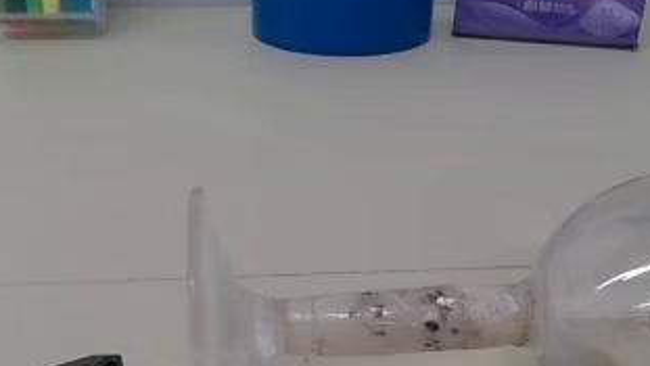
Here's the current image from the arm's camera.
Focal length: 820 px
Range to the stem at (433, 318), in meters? Around 0.21 meters.
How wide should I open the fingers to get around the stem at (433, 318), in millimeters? It's about 17 millimeters across.
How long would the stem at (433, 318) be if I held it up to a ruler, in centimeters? About 7 centimeters, I think.
